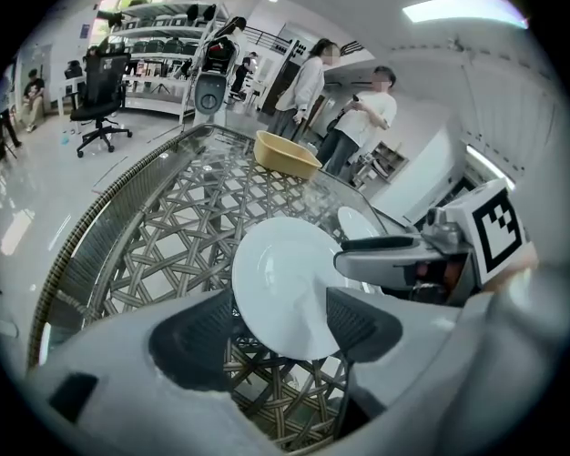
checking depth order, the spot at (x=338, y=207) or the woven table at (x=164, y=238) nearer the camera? The woven table at (x=164, y=238), by the look of it.
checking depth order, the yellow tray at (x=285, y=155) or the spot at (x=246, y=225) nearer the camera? The spot at (x=246, y=225), by the look of it.
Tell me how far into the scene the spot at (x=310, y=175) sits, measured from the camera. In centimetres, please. Close to 33.0 centimetres.
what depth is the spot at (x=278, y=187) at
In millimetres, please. Estimated at 268 millimetres.
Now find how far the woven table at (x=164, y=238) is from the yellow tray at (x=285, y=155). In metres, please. Roughly 0.249 metres.
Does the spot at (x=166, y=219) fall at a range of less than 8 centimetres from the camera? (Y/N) N
